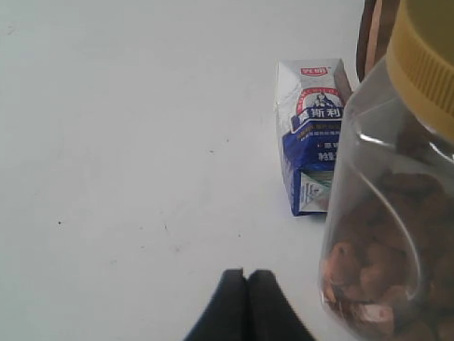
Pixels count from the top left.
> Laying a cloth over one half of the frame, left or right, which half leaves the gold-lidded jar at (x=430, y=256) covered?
right
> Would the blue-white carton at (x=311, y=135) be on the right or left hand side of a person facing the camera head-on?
left
